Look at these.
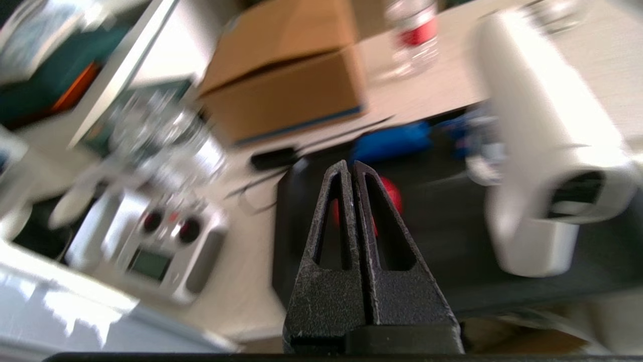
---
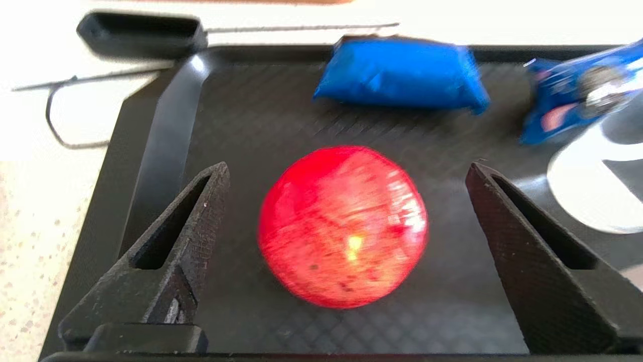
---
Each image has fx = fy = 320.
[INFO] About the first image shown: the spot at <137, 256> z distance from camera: 52.6cm.
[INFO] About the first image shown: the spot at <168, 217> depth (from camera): 54.5cm.
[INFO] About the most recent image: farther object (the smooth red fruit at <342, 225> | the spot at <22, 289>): The spot at <22, 289>.
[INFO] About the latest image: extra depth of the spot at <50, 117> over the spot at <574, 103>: 6.6cm.
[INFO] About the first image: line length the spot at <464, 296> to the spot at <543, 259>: 8.8cm.
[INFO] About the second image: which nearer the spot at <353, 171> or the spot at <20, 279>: The spot at <353, 171>.
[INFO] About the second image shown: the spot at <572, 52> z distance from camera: 24.9cm.
